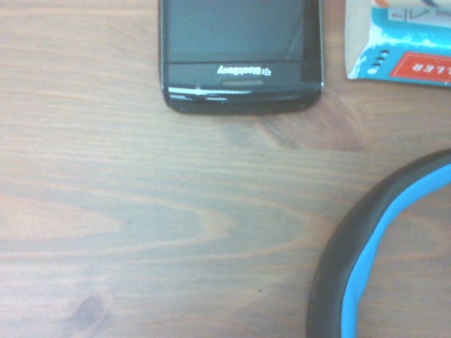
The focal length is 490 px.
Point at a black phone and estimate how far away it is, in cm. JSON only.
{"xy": [235, 56], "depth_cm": 17.5}
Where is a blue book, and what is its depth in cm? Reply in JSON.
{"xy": [425, 45], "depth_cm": 16.1}
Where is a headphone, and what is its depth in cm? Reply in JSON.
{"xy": [349, 252], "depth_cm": 14.7}
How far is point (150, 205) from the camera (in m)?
0.181
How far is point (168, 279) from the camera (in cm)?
17.8
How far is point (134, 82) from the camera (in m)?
0.187
